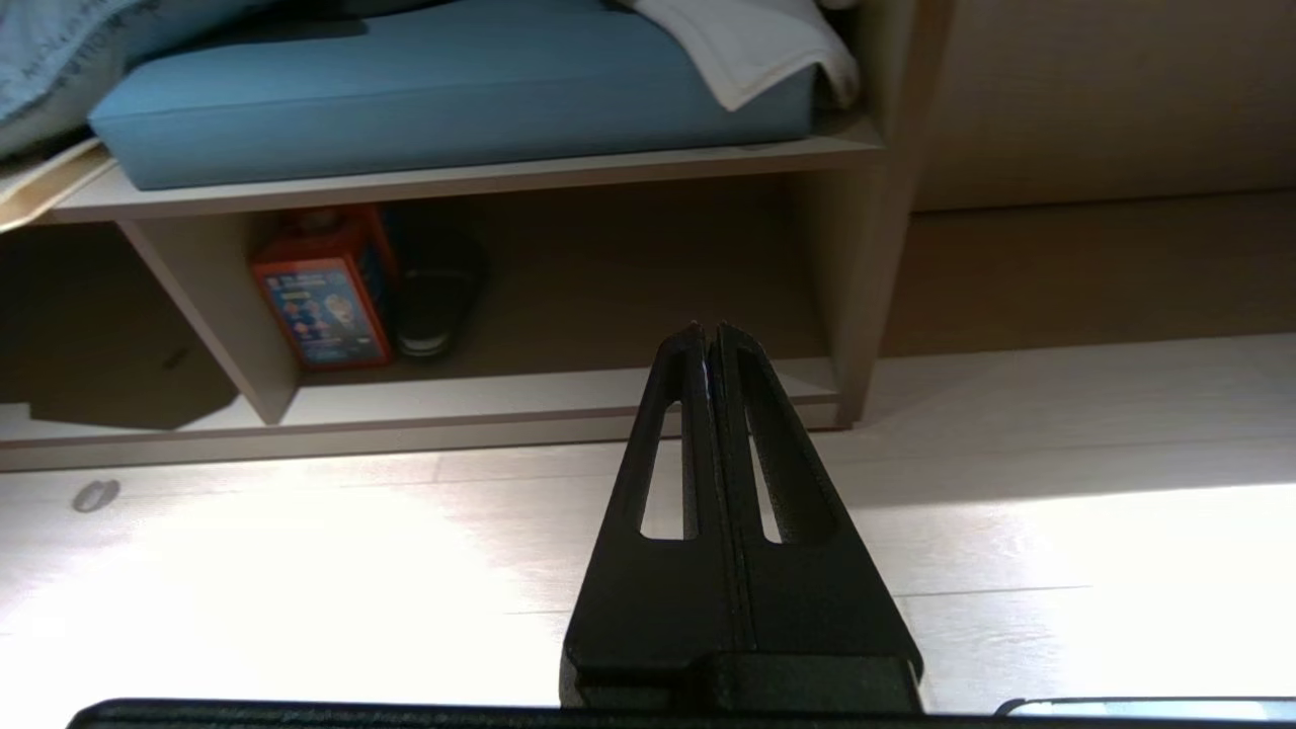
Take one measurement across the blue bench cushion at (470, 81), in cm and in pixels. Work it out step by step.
Physical span ≈ 59.0 cm
Edge pixels: (94, 111), (691, 65)
Apparent span = √((691 - 94)² + (111 - 65)²) = 599 px
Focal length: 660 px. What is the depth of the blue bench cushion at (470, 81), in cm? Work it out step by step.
Depth = focal length · physical span / apparent span = 660 · 59.0 / 599 = 65.0 cm
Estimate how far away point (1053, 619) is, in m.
0.742
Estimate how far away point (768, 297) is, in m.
1.045
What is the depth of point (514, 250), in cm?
118.8
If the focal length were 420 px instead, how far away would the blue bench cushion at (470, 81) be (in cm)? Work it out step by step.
Depth = focal length · physical span / apparent span = 420 · 59.0 / 599 = 41.4 cm
